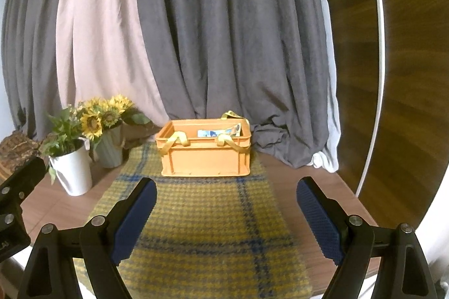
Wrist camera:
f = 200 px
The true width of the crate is 29 cm.
